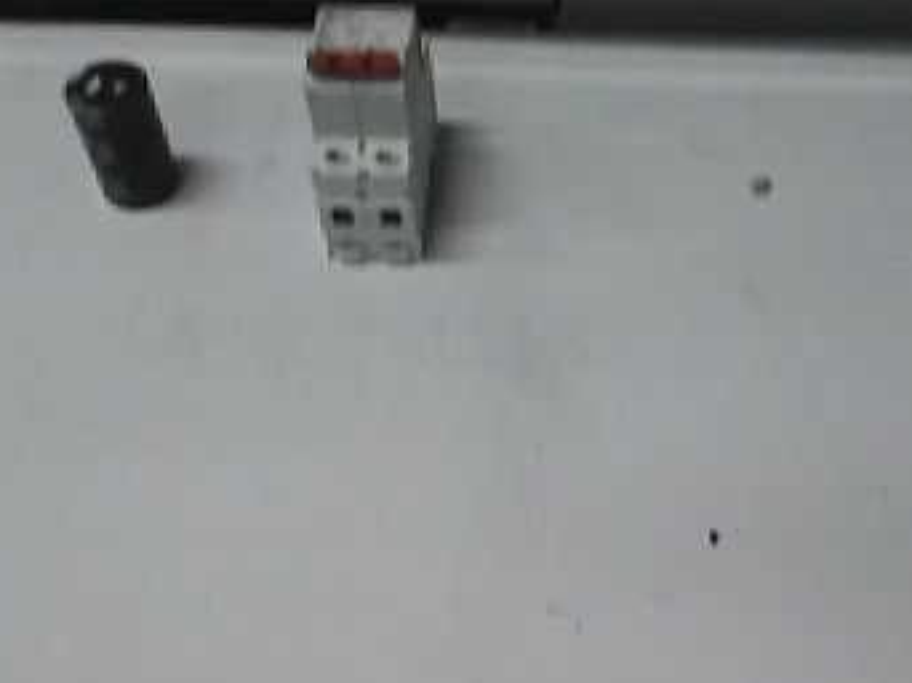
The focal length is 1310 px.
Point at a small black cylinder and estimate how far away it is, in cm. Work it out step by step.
Location: (110, 97)
Endpoints: (85, 147), (158, 122)
Size in the image = √((158 − 85)² + (147 − 122)²) = 77 px
Real size ≈ 2.8 cm
Distance = focal length × real size ÷ size in the image = 1310 × 2.8 ÷ 77 = 47.6 cm
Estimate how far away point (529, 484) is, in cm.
43.9
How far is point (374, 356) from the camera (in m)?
0.471
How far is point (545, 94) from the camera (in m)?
0.553
